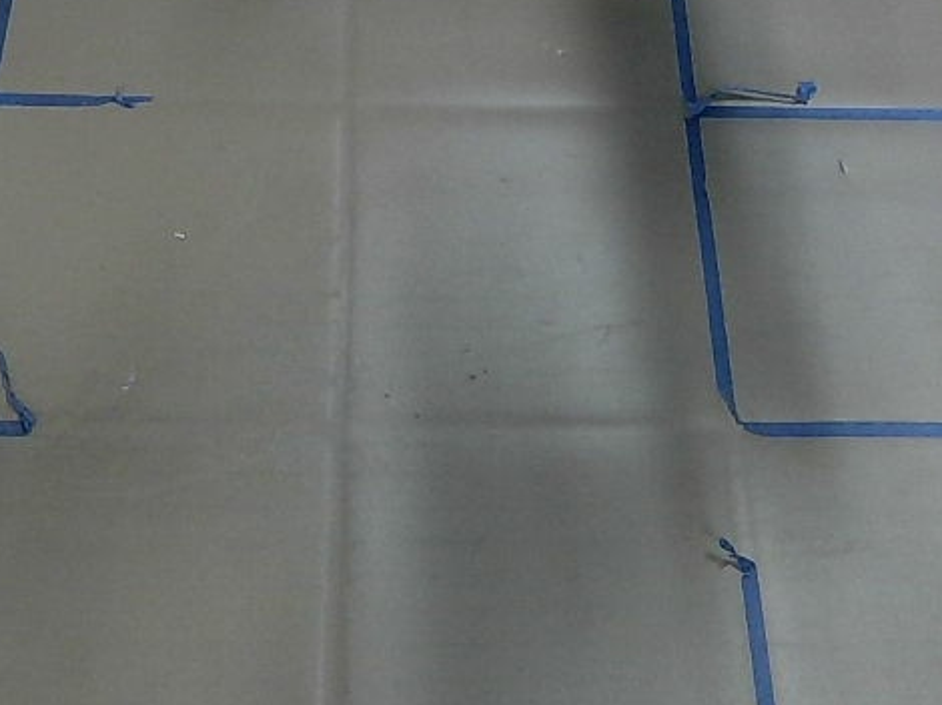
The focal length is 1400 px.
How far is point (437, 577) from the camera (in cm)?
81.0
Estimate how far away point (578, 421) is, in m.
0.863
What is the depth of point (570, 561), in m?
0.824
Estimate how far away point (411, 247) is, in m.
0.917
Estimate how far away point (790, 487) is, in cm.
85.0
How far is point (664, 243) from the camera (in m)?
0.934
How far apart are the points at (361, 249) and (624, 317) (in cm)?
17.6
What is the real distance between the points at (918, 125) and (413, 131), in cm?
35.8
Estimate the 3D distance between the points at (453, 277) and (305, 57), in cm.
20.4
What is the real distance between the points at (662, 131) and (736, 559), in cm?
30.6
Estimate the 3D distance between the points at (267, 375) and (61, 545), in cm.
15.6
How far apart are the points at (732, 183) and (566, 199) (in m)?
0.115
